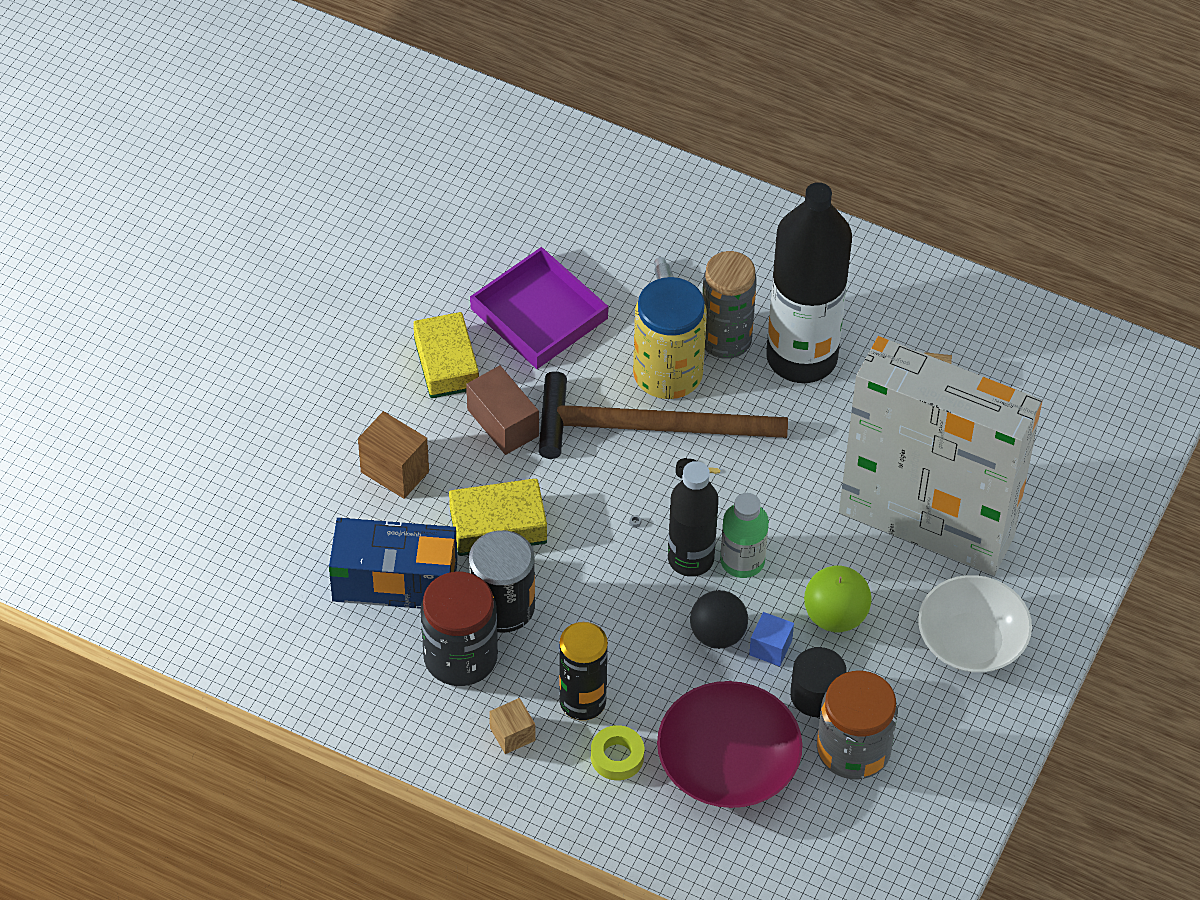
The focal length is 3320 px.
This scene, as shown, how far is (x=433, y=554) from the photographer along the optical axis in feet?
12.439

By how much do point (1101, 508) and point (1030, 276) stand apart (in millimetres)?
1257

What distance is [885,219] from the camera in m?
5.198

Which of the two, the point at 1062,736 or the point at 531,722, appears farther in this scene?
the point at 1062,736

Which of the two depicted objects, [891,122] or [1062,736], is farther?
[891,122]

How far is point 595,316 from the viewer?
4.053 meters

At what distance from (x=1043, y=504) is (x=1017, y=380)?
0.182m

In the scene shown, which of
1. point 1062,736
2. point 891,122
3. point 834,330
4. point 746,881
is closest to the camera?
point 746,881

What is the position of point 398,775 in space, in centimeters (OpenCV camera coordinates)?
(-22.5, 36.4, 371.3)

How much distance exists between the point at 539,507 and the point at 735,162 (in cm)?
151.0

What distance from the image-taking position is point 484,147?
4234 mm

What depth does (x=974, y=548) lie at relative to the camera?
151.46 inches

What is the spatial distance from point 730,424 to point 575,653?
44.3 cm

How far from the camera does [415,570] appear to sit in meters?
3.779

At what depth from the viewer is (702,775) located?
3.713 metres

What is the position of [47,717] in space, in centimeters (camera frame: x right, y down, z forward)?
(-63.9, 30.9, 384.4)

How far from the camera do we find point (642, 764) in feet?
12.215
